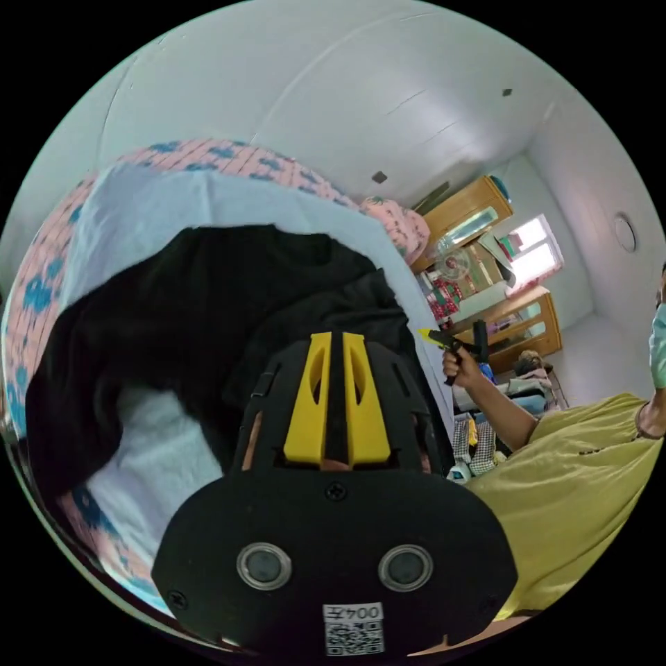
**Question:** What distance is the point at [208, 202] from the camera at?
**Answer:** 38.2 centimeters.

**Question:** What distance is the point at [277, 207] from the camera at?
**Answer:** 55.1 centimeters.

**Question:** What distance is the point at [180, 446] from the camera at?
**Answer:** 20.9 centimeters.

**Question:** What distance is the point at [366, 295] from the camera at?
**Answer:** 62.2 centimeters.

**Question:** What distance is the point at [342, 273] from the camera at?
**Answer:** 58.8 centimeters.

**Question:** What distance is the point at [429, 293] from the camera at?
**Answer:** 281.1 centimeters.

